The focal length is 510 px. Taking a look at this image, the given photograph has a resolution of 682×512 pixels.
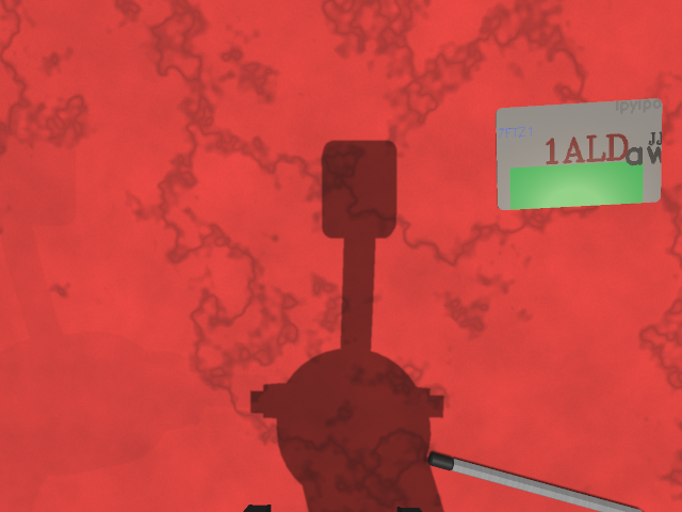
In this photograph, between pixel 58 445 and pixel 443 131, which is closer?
pixel 443 131

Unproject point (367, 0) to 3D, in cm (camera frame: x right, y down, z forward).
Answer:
(1.4, -13.4, 26.6)

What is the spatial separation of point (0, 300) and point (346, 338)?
0.200 m

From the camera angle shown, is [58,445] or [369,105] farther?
[58,445]

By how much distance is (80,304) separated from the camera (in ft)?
0.939

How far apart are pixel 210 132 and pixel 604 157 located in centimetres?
21.2

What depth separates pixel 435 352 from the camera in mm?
285

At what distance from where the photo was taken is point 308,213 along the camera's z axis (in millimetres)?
278

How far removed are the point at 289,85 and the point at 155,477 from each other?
9.37 inches

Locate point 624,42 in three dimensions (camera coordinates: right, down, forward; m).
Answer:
(0.148, -0.111, 0.266)

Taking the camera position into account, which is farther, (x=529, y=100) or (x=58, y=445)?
(x=58, y=445)

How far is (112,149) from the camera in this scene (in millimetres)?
277

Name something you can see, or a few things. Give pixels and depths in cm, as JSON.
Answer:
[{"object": "card", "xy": [579, 154], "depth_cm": 27.1}, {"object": "pencil", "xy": [525, 484], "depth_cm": 28.6}]

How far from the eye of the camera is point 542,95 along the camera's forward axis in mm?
269

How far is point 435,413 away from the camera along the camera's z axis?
0.949 ft

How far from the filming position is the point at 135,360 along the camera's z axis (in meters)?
0.289

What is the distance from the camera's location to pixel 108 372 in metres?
0.290

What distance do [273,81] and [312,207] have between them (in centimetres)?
7.0
